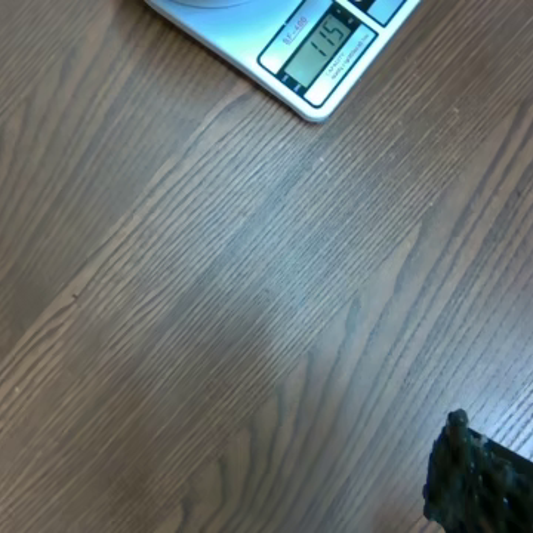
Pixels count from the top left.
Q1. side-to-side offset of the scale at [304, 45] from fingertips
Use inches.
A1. Right by 2.7 inches.

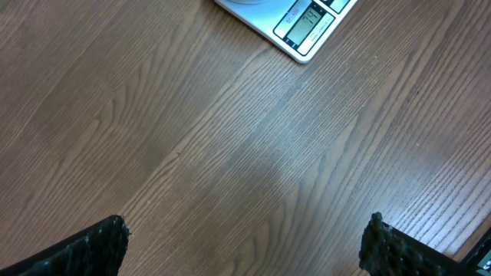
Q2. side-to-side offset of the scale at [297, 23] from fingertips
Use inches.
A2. Right by 2.6 inches.

